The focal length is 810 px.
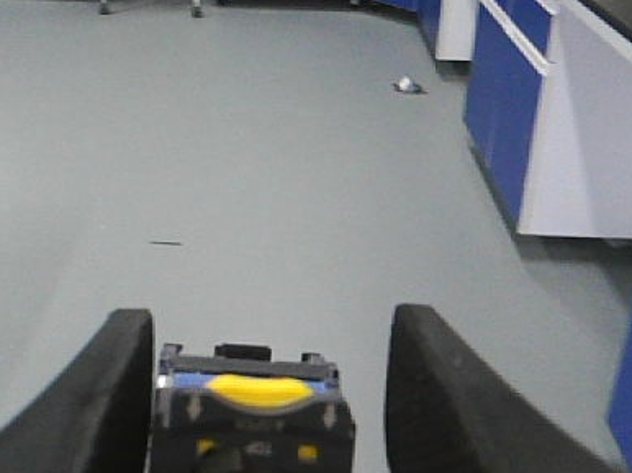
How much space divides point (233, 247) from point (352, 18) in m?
2.413

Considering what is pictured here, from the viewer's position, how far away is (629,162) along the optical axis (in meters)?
2.061

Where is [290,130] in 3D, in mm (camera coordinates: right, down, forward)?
(-92, -384, 2897)

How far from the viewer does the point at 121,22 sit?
13.337ft

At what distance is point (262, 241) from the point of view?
86.95 inches

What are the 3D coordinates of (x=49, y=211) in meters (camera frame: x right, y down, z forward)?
(-0.765, -0.070, 2.292)

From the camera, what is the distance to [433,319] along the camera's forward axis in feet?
0.368

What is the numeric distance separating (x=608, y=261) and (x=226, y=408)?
2.228 m

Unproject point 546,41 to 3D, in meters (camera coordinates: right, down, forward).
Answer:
(0.550, -0.469, 1.947)

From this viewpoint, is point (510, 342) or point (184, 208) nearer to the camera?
point (510, 342)

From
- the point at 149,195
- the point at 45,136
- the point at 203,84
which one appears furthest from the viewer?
the point at 203,84

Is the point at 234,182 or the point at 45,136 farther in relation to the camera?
the point at 45,136

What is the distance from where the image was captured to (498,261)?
86.06 inches

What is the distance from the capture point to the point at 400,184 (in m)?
2.550

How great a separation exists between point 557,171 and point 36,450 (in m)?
2.110

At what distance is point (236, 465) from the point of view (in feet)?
0.369

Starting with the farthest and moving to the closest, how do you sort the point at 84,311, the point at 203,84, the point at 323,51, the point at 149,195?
the point at 323,51, the point at 203,84, the point at 149,195, the point at 84,311

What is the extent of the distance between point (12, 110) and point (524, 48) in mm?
1880

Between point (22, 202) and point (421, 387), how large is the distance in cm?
241.1

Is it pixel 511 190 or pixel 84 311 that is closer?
pixel 84 311

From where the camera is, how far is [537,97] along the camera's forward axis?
200.6 cm

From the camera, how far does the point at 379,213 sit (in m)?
2.378

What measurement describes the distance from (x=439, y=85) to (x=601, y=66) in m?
1.445
